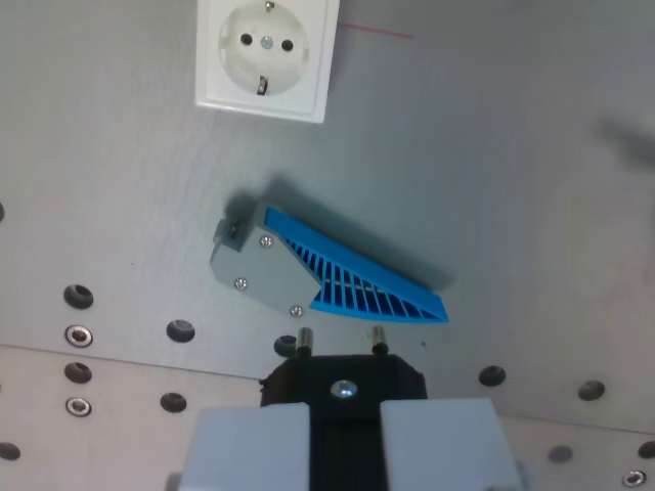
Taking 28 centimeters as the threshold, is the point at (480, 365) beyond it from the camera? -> Yep
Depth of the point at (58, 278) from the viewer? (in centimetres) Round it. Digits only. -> 39
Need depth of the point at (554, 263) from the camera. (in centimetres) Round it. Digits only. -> 38
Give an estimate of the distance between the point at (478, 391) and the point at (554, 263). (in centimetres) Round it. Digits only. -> 11
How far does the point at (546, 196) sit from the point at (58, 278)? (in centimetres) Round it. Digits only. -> 30
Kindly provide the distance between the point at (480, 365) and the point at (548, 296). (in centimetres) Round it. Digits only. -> 7
